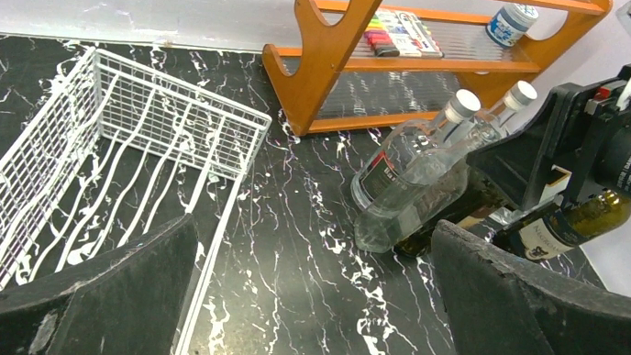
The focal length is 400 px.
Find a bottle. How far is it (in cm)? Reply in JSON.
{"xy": [417, 136], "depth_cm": 51.5}
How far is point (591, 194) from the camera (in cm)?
30.9
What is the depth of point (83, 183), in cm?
47.9
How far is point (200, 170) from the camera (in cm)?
54.8
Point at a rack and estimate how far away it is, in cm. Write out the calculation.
Location: (469, 56)
Edges: (263, 50), (605, 13)
Span in the image = sqrt((605 - 263)^2 + (50 - 13)^2) = 344 px
Real span: about 57.7 cm
Depth = focal length * real span / span in the image = 400 * 57.7 / 344 = 67.1 cm
